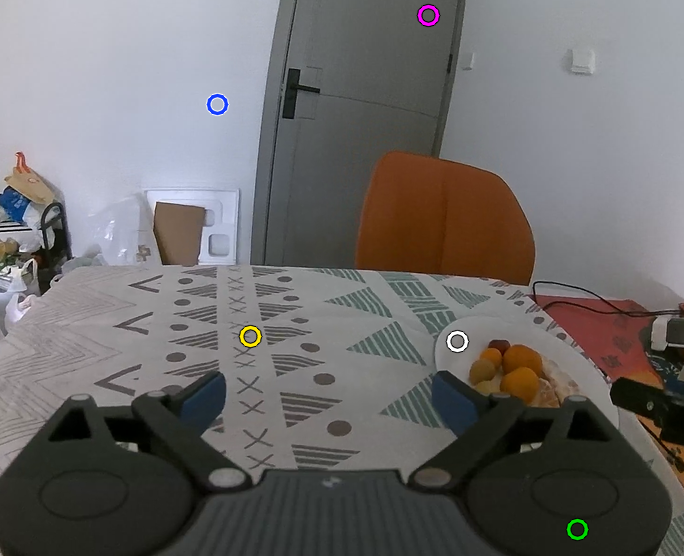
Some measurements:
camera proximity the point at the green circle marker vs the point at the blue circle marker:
the point at the green circle marker
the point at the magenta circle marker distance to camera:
1338 millimeters
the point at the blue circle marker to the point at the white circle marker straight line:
1477 millimeters
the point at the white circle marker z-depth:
332 millimeters
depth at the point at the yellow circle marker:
328 millimeters
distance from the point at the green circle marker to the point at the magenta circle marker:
1913 millimeters
